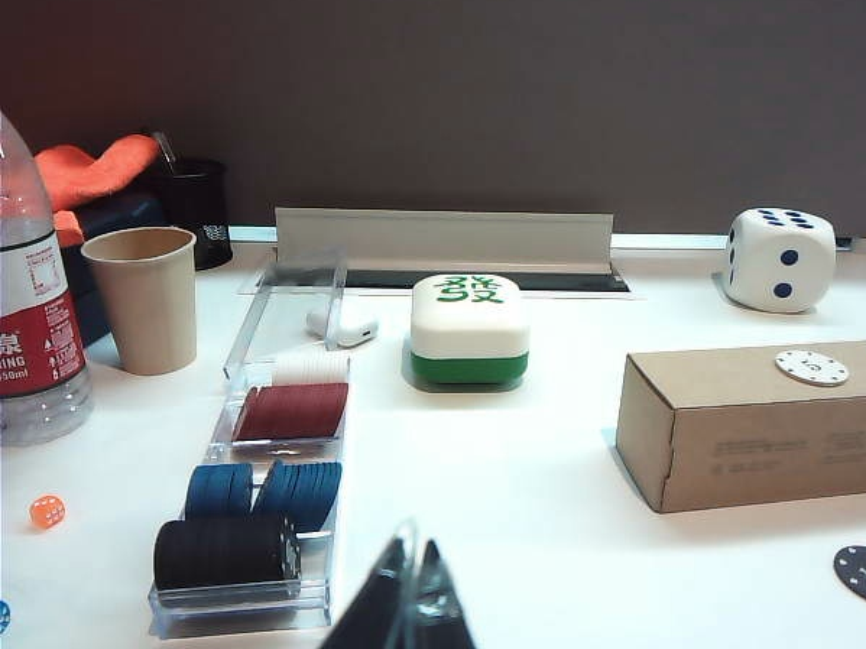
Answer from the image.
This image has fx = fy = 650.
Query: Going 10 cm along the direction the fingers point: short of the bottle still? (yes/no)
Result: Yes.
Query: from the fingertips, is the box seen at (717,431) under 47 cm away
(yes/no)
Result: Yes.
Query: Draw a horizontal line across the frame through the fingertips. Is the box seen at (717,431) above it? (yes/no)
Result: Yes.
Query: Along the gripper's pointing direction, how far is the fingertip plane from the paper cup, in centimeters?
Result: 33.7
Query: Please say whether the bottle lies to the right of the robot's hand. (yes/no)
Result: No.
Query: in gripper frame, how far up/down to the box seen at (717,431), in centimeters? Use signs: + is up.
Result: -15.0
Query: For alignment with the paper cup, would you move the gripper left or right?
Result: left
